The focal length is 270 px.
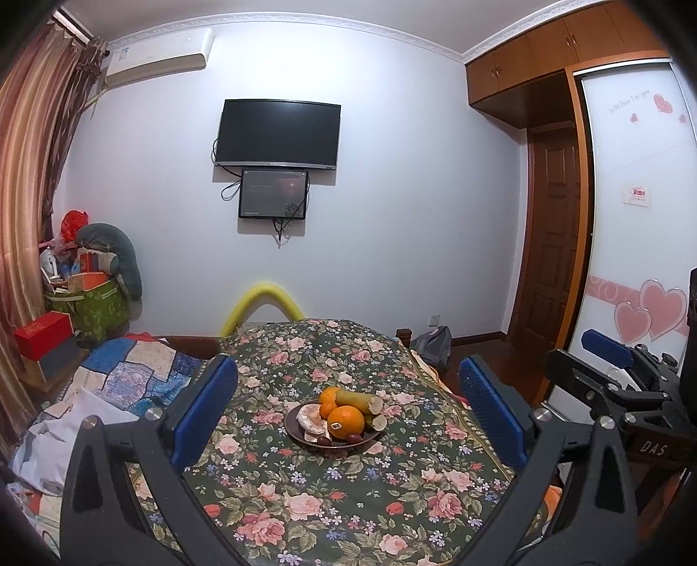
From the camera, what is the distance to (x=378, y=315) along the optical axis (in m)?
1.892

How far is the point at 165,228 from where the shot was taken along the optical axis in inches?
53.52

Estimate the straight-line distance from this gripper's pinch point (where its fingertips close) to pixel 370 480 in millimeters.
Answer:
354

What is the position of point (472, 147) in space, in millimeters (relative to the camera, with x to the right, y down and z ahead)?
(981, -1067, 1786)

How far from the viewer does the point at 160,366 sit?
81.3 cm

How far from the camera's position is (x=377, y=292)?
1845mm

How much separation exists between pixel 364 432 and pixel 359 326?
0.529 meters

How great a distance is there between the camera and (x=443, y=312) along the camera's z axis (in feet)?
6.756

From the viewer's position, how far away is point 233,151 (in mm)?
1320

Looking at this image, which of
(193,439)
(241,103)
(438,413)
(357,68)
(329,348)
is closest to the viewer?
(193,439)

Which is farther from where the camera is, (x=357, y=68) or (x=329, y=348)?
(x=357, y=68)

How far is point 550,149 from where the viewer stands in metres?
1.582

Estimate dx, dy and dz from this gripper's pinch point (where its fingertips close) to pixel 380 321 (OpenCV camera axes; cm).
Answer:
(22.1, 25.7, 177.8)

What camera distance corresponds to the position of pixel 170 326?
1494mm

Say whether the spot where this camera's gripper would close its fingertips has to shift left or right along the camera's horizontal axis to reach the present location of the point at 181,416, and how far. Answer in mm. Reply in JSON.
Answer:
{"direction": "left", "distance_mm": 55}

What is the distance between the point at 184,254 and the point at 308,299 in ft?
2.804

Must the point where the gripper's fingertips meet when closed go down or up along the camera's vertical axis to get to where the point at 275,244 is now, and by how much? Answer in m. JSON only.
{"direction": "up", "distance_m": 0.258}

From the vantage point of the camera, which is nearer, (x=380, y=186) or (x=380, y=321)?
(x=380, y=186)

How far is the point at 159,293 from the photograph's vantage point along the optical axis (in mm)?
1427

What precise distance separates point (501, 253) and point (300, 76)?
2121mm

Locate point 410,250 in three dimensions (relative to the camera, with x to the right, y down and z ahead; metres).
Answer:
(0.425, -0.211, 1.841)

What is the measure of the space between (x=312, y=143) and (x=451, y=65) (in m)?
1.457

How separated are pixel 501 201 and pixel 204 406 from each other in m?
2.440

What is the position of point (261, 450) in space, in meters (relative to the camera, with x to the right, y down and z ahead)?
(-0.153, 0.296, 0.381)

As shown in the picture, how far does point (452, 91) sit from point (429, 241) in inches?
50.25

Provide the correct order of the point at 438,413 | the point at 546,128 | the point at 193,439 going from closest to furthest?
1. the point at 193,439
2. the point at 438,413
3. the point at 546,128

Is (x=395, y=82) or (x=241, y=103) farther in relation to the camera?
(x=395, y=82)
